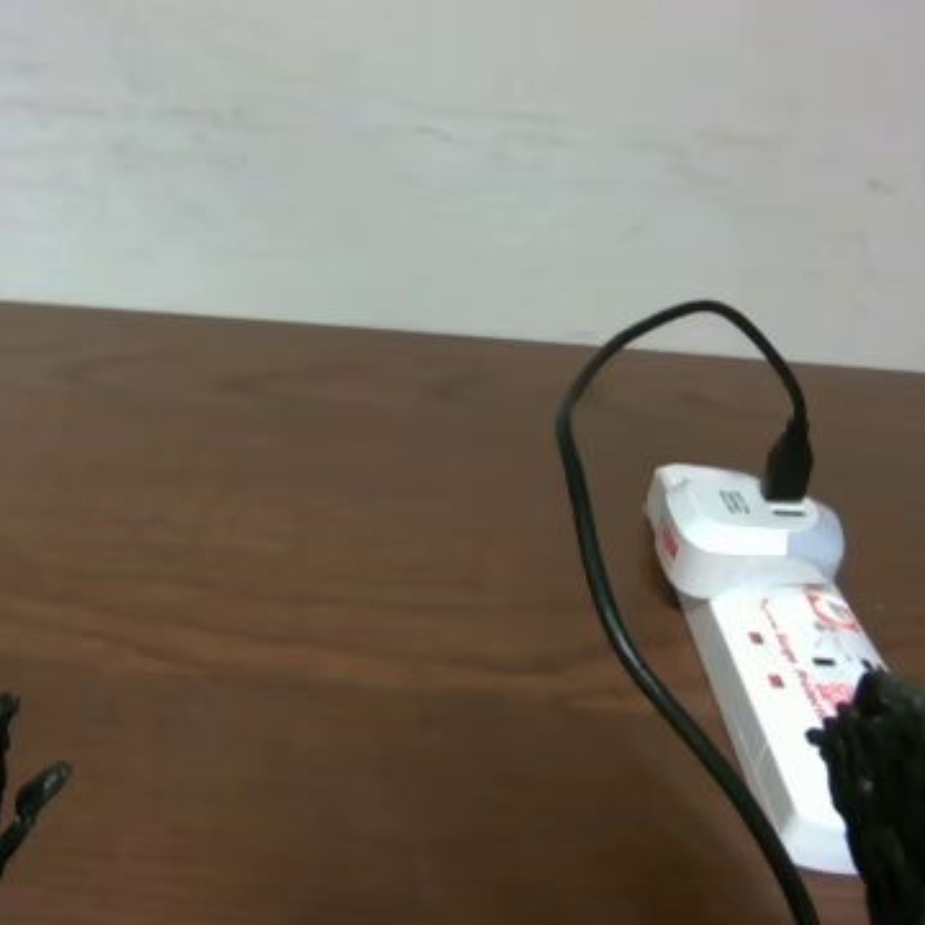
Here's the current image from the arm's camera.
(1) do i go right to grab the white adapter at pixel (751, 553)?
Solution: yep
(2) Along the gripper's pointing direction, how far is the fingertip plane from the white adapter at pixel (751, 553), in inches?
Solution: Looks like 8.4 inches.
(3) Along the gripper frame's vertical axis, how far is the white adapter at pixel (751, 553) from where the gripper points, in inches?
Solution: The gripper should go 3.9 inches down.
